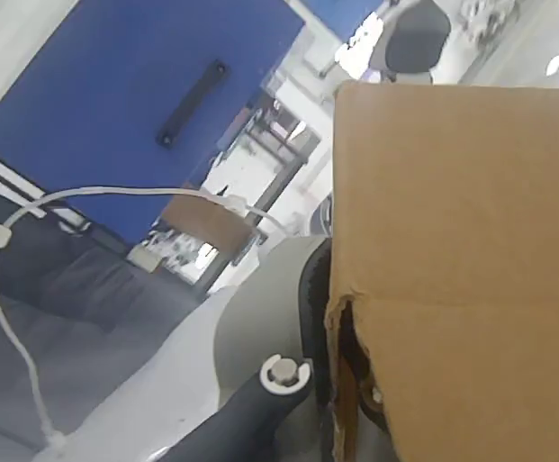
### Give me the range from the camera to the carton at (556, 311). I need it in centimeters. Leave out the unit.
7.6

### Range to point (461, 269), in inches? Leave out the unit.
3.3

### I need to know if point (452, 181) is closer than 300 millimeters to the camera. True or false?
True

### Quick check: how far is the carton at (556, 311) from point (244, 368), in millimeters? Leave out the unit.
69

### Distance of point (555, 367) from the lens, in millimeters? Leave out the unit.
68

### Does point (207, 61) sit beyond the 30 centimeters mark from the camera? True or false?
True

